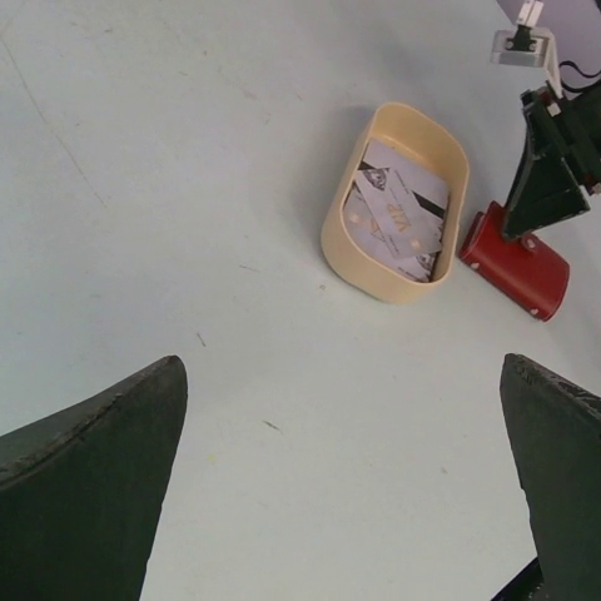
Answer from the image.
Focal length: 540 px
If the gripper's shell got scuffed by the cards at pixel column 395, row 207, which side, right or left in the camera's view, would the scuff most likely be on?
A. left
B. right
B
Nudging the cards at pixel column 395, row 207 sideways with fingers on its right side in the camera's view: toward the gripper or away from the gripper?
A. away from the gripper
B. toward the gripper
B
